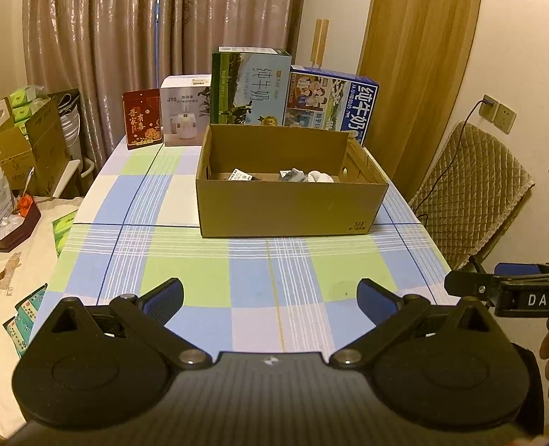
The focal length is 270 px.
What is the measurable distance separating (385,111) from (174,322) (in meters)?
0.94

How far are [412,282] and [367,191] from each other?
20.1cm

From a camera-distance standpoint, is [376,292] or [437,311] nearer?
[437,311]

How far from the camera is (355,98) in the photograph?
71.0 cm

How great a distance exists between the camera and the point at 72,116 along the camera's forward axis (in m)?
1.12

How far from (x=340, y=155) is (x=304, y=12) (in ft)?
3.63

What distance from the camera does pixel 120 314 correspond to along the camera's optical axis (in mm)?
75

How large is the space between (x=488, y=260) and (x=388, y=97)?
2.424ft

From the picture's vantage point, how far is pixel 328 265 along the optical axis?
47.1 cm

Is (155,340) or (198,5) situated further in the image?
(198,5)

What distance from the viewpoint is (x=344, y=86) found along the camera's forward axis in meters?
0.68

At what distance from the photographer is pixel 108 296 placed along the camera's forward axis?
35.6 cm

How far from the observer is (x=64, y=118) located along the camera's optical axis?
1046mm

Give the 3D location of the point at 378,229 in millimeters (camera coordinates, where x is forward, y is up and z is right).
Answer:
(556, -16, 230)

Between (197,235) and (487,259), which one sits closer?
(197,235)

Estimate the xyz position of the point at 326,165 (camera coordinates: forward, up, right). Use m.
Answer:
(0.654, 0.147, 0.133)

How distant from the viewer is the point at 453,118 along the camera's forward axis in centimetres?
89.0
